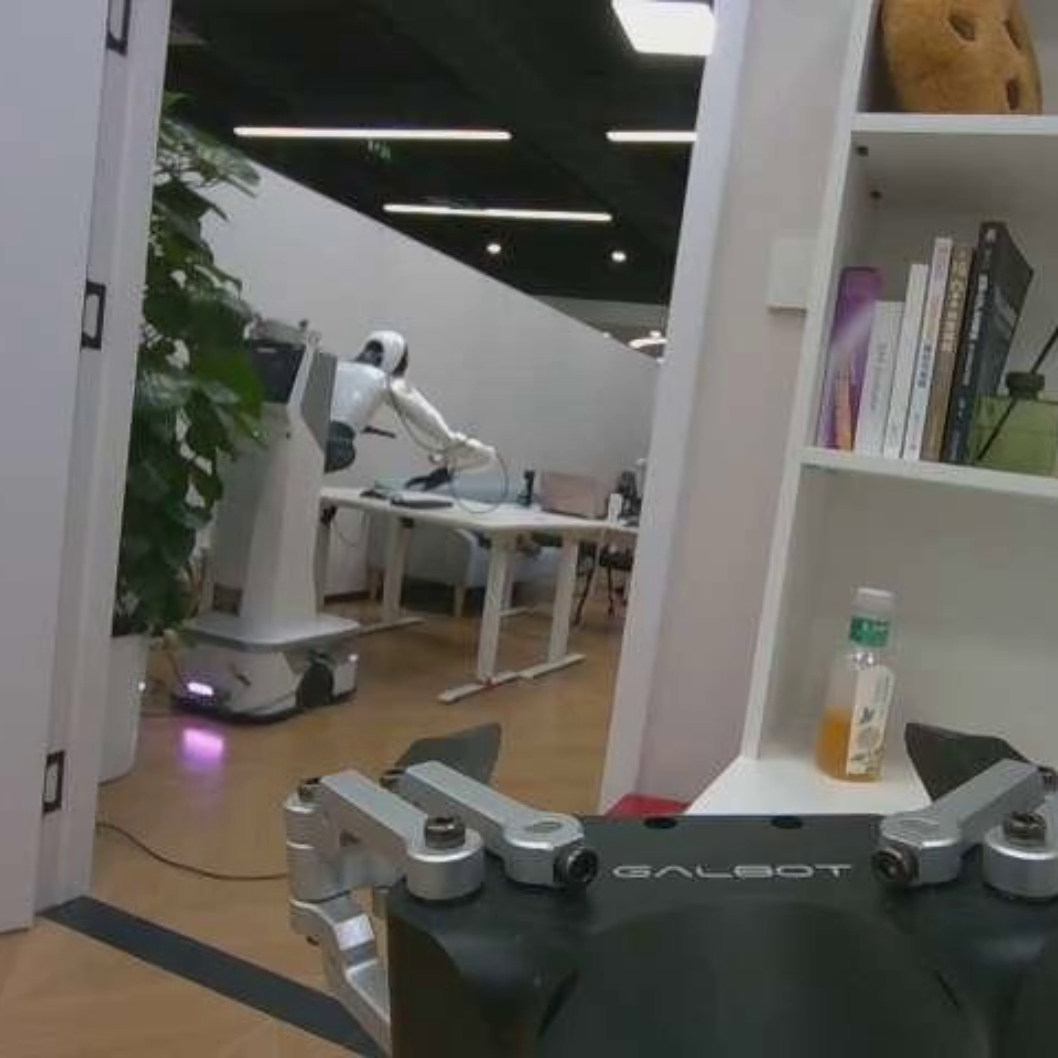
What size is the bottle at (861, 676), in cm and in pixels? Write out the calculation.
Actual span ~ 20.1 cm
Edges: (845, 778), (875, 588)
Span in the image = sqrt((875 - 845)**2 + (778 - 588)**2) = 192 px
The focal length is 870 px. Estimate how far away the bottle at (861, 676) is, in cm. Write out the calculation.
Distance from the camera = focal length * actual span / span in the image = 870 * 20.1 / 192 = 91.1 cm
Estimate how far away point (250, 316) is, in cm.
230.7
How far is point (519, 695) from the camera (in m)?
3.579
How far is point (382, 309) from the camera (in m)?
4.577
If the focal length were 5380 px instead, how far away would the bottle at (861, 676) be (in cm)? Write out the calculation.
Distance from the camera = focal length * actual span / span in the image = 5380 * 20.1 / 192 = 563.2 cm
